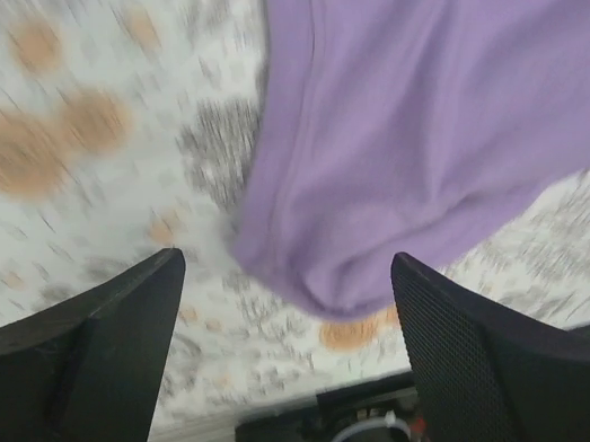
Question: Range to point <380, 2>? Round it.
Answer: Its depth is about 19 cm.

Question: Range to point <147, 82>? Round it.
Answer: Its depth is about 20 cm.

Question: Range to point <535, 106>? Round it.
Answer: Its depth is about 23 cm.

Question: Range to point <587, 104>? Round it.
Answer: Its depth is about 23 cm.

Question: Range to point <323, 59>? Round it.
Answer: Its depth is about 20 cm.

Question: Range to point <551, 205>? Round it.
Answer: Its depth is about 27 cm.

